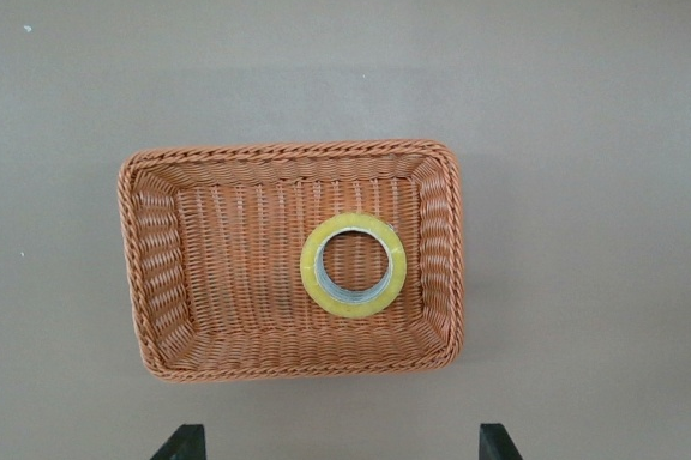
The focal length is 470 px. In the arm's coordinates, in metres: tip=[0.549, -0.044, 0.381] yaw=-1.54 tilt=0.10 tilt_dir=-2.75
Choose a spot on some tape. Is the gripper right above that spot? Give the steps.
Tape: at (343, 302)
Spot straight below the gripper: (352, 255)
Offset right in the image ≈ -0.011 m
Offset up in the image ≈ -0.042 m
Image right, in the arm's axes = (cos(yaw), sin(yaw)) = (cos(-1.54), sin(-1.54)) = (0.031, -1.000)
Image up, in the arm's axes = (-sin(yaw), cos(yaw)) = (1.000, 0.031)
Move = offset right × image right + offset up × image up = -0.011 × (0.031, -1.000) + (-0.042) × (1.000, 0.031) = (-0.042, 0.010) m
New position = tip + move = (0.549, -0.044) + (-0.042, 0.010) = (0.507, -0.034) m
Distance to move = √((-0.042)² + 0.010²) = 0.043 m
Lined up (within 0.02 m)? 0.043 ≥ 0.02, so no
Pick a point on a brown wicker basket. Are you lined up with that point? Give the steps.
Brown wicker basket: at (218, 218)
Spot straight below the gripper: (352, 255)
Offset right in the image ≈ -0.149 m
Offset up in the image ≈ 0.047 m
Image right, in the arm's axes = (cos(yaw), sin(yaw)) = (cos(-1.54), sin(-1.54)) = (0.031, -1.000)
Image up, in the arm's axes = (-sin(yaw), cos(yaw)) = (1.000, 0.031)
Move = offset right × image right + offset up × image up = -0.149 × (0.031, -1.000) + 0.047 × (1.000, 0.031) = (0.042, 0.150) m
New position = tip + move = (0.549, -0.044) + (0.042, 0.150) = (0.591, 0.106) m
Distance to move = √(0.042² + 0.150²) = 0.156 m
Lined up (within 0.02 m)? 0.156 ≥ 0.02, so no
